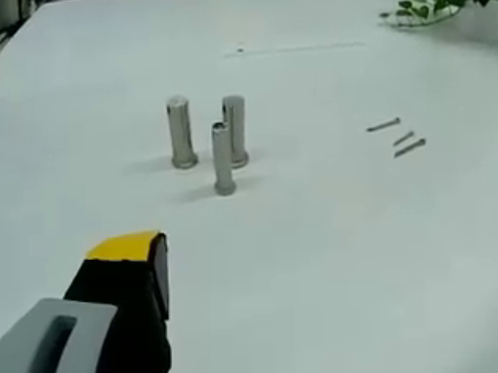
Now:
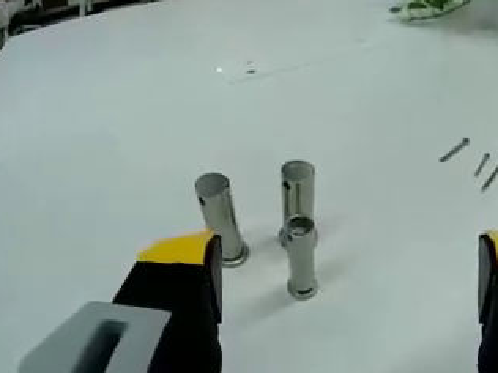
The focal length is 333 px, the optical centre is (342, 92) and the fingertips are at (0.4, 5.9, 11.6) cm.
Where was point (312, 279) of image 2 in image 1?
[230, 180]
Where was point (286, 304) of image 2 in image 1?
[208, 196]
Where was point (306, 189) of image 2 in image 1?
[236, 116]
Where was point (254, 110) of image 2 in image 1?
[233, 79]
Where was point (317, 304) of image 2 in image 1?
[232, 201]
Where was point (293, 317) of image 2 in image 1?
[212, 205]
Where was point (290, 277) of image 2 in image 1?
[216, 181]
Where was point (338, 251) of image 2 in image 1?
[259, 172]
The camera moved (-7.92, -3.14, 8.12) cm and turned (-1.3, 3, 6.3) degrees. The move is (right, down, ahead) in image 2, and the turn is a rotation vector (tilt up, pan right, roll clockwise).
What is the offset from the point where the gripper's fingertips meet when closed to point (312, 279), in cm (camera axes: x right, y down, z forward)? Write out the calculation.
Same point in image 1: (230, 180)
Lens distortion: too large to triangulate
Depth: about 16.9 cm
Right of the camera: about -1.7 cm
Down from the camera: about 10.7 cm
Offset = (right, down, depth) - fingertips = (-1.7, 10.7, 16.9) - (0.4, 5.9, 11.6) = (-2.1, 4.8, 5.3) cm
Is that point where the fingertips would close? no
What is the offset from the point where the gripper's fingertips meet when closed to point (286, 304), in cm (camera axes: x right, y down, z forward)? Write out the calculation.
Same point in image 1: (208, 196)
Lens distortion: too large to triangulate
Depth: about 16.4 cm
Right of the camera: about -3.3 cm
Down from the camera: about 12.4 cm
Offset = (right, down, depth) - fingertips = (-3.3, 12.4, 16.4) - (0.4, 5.9, 11.6) = (-3.7, 6.5, 4.8) cm
Is that point where the fingertips would close? no
